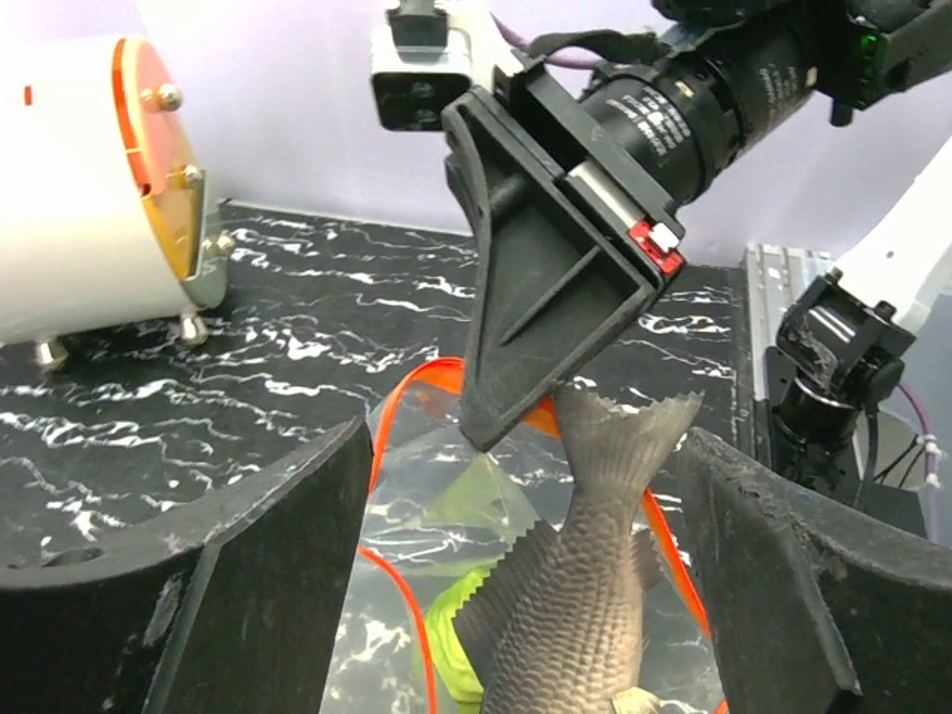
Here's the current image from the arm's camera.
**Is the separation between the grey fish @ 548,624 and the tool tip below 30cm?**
Yes.

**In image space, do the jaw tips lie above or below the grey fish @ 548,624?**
Above.

